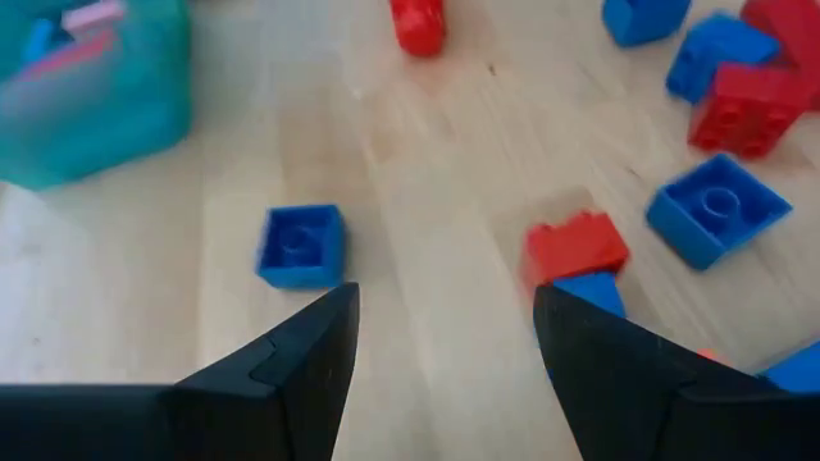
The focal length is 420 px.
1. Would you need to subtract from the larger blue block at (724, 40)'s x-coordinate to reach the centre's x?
yes
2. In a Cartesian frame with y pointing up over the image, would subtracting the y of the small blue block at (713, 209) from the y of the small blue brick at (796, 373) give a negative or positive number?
negative
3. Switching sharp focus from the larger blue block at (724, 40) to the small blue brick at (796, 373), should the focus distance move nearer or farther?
nearer
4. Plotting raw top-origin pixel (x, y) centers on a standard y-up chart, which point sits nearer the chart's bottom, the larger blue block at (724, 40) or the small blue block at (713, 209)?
the larger blue block
